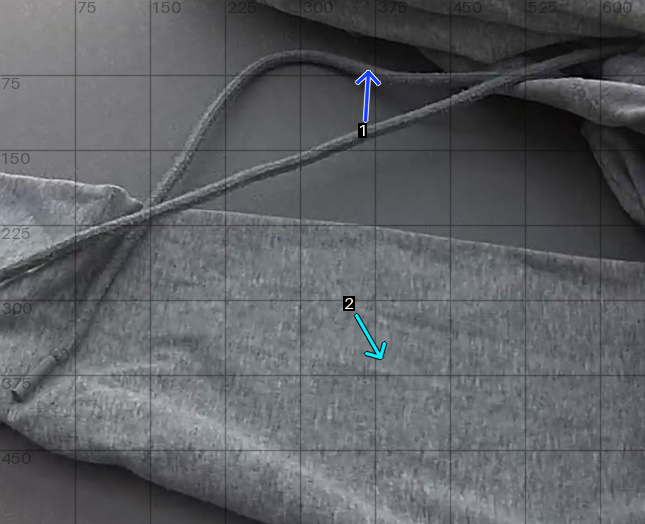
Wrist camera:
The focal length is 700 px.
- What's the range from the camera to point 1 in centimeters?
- 32.7 centimetres
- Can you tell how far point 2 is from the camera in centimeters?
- 24.8 centimetres
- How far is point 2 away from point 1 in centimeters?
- 14.9 centimetres
